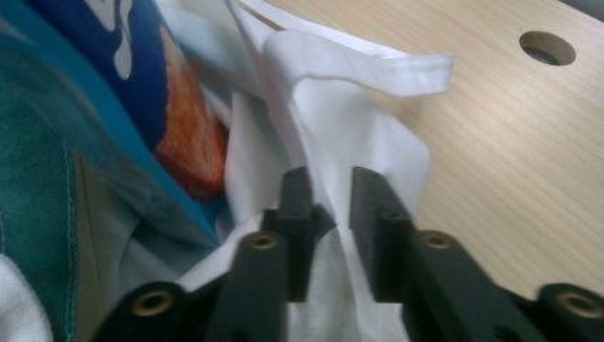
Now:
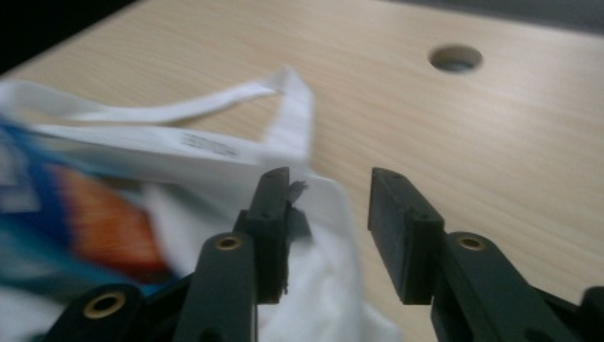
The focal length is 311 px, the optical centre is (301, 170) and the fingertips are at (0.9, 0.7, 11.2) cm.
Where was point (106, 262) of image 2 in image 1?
[176, 168]
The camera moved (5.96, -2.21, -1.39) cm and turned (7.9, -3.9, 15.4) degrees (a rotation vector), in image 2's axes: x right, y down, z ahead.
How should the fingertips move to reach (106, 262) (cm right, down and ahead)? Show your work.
Same point in image 1: (176, 168)
Lens distortion: small
With the camera's turn undone = (176, 168) rotated by (-7.9, 3.9, -15.4) degrees = (208, 240)
Parallax in x = 208 − 106 = 102 px
Pixels from centre = 208 − 301 = -93 px
Depth = (focal length × move right − pixels from centre × move ahead) ÷ parallax = (311 × 5.96 − (-93) × (-1.39)) ÷ 102 = (1853.56 − 129.27) ÷ 102 = 1724.29 ÷ 102 = 16.9 cm
Right of the camera = (x − centre x) × depth ÷ focal length = (106 − 301) × 16.9 ÷ 311 = -10.6 cm
Down from the camera = (y − centre y) × depth ÷ focal length = (262 − 170) × 16.9 ÷ 311 = 5.0 cm
From the fingertips = (right, down, depth) − fingertips = (-10.6, 5.0, 16.9) − (0.9, 0.7, 11.2) = (-11.5, 4.3, 5.7) cm
Between the fingers? no
